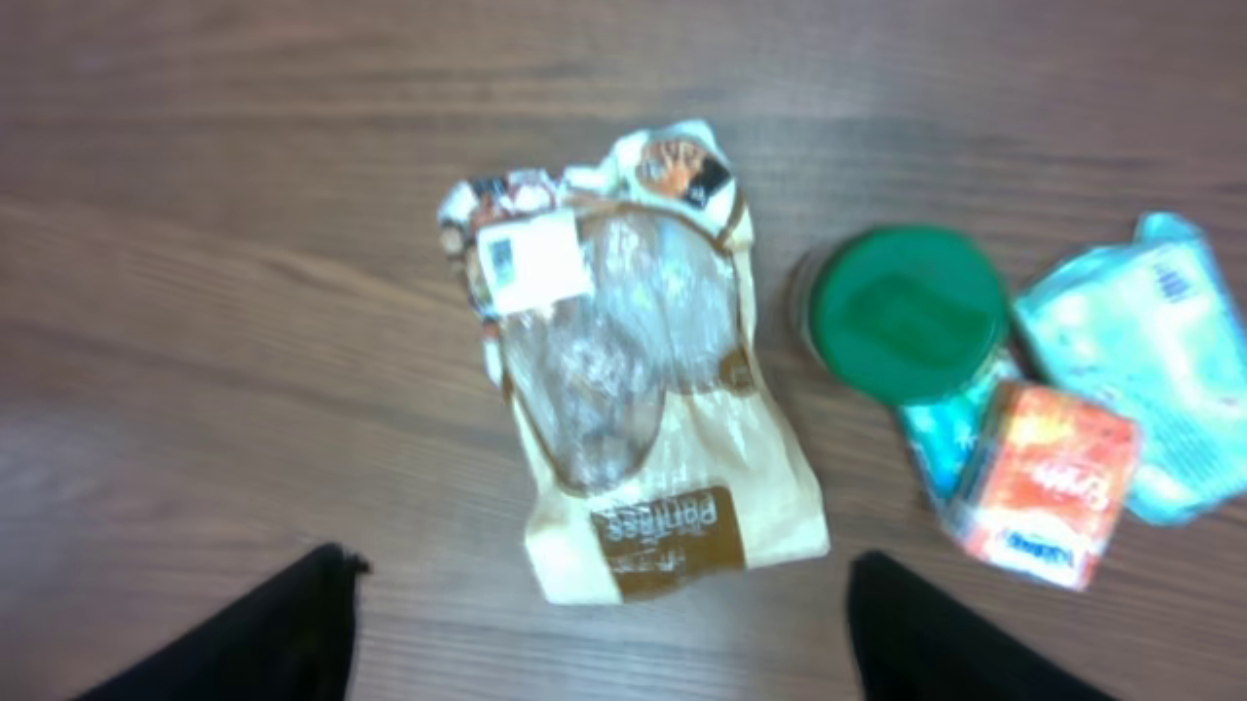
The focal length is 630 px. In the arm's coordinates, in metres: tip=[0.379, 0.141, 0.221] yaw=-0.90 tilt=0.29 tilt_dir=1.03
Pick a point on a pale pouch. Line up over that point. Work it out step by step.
Pale pouch: pixel (708, 507)
Going straight down, the gripper lands at: (666, 357)
Offset right in the picture: about 0.021 m
Offset up in the picture: about -0.073 m
Picture right, in the arm's axes = (cos(yaw), sin(yaw)) = (cos(-0.90), sin(-0.90)) = (0.622, -0.783)
Picture up, in the arm's axes = (-sin(yaw), cos(yaw)) = (0.783, 0.622)
Move = offset right * picture right + offset up * picture up = 0.021 * (0.622, -0.783) + (-0.073) * (0.783, 0.622) = (-0.044, -0.062) m
Goal = tip + move = (0.379, 0.141) + (-0.044, -0.062) = (0.335, 0.079) m
Length of the move = sqrt((-0.044)^2 + (-0.062)^2) = 0.076 m
Lined up to begin with (within 0.02 m)? 0.076 >= 0.02, so no
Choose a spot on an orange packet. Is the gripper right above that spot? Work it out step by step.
Orange packet: pixel (1041, 499)
Going straight down, the gripper lands at: (666, 357)
Offset right in the picture: about 0.158 m
Offset up in the picture: about -0.052 m
Picture right, in the arm's axes = (cos(yaw), sin(yaw)) = (cos(-0.90), sin(-0.90)) = (0.622, -0.783)
Picture up, in the arm's axes = (-sin(yaw), cos(yaw)) = (0.783, 0.622)
Move = offset right * picture right + offset up * picture up = 0.158 * (0.622, -0.783) + (-0.052) * (0.783, 0.622) = (0.058, -0.156) m
Goal = tip + move = (0.379, 0.141) + (0.058, -0.156) = (0.437, -0.015) m
Length of the move = sqrt(0.058^2 + (-0.156)^2) = 0.166 m
Lined up (within 0.02 m)? 0.166 >= 0.02, so no
